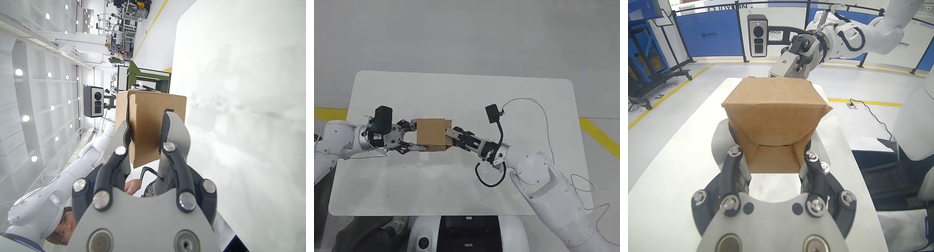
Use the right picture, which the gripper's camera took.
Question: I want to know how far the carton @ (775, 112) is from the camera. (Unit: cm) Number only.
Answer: 8.2

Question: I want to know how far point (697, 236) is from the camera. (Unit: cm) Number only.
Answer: 20.1

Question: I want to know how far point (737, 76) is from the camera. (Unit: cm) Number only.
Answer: 227.3

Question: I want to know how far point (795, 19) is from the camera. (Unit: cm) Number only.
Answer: 220.9

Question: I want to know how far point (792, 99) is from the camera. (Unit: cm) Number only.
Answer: 8.3

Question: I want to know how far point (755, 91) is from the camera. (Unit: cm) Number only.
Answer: 9.3

